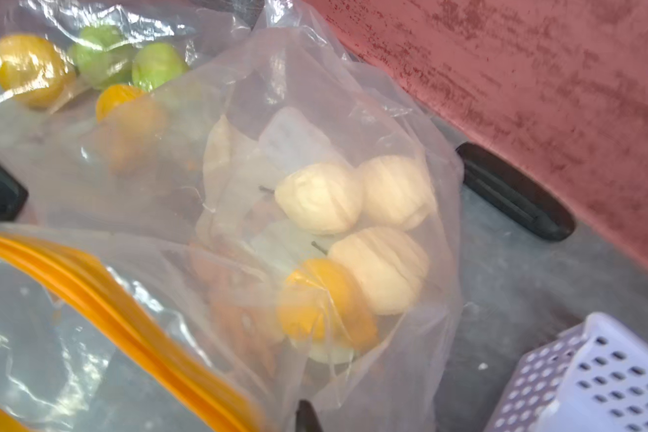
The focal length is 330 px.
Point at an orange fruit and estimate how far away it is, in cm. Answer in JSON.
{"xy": [33, 71], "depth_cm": 35.4}
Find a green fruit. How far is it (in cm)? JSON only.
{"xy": [158, 61], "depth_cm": 37.3}
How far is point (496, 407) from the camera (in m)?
0.295
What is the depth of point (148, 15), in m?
0.377
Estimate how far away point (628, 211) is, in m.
0.430
